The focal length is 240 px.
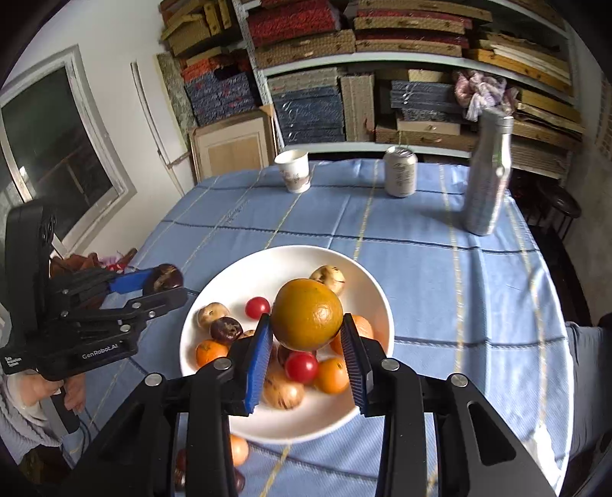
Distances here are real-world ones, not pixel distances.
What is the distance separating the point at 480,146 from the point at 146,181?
1598 millimetres

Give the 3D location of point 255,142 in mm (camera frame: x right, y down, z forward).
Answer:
(-305, -695, 1231)

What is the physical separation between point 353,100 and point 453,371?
4.218 ft

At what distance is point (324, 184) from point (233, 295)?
12.99 inches

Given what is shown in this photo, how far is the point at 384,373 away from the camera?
0.230ft

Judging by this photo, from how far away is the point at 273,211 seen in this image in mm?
484

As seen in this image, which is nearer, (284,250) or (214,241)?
(284,250)

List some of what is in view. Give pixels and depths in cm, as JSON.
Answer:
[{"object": "small dark fruit", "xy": [226, 330], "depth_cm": 24.9}, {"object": "large orange", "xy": [307, 319], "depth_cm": 10.5}]

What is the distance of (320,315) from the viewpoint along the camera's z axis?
0.349ft

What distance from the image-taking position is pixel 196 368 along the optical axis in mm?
243

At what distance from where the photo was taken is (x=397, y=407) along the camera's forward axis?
53 mm

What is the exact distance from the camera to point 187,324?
277 millimetres

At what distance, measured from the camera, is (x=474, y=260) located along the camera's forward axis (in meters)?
0.29

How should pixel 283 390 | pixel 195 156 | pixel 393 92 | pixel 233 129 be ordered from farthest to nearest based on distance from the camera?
pixel 195 156 → pixel 233 129 → pixel 393 92 → pixel 283 390

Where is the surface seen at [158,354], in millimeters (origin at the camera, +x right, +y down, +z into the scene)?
(-232, 146, 292)

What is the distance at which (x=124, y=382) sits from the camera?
26.0 cm

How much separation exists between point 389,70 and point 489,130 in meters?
1.10

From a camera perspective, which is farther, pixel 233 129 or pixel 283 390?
pixel 233 129
